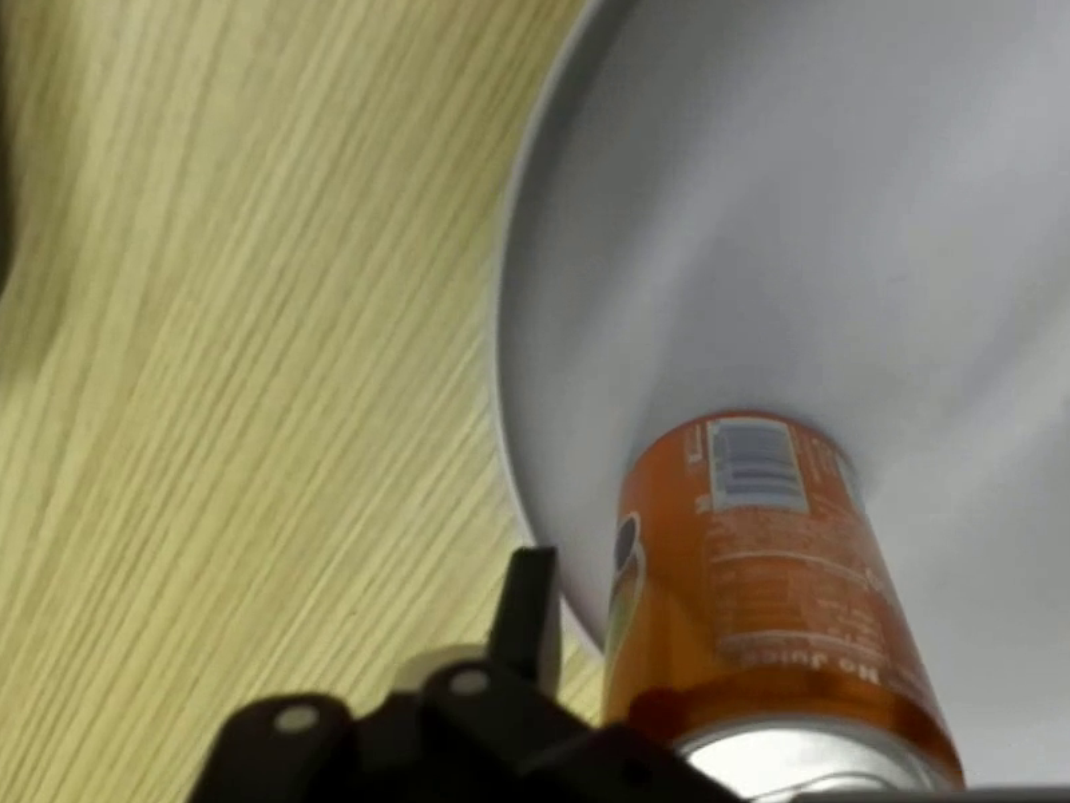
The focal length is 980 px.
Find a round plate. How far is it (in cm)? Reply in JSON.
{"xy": [900, 222], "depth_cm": 20.4}
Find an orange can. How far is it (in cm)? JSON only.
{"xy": [764, 660], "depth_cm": 14.7}
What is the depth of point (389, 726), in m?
0.114
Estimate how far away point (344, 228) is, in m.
0.211
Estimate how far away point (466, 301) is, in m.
0.218
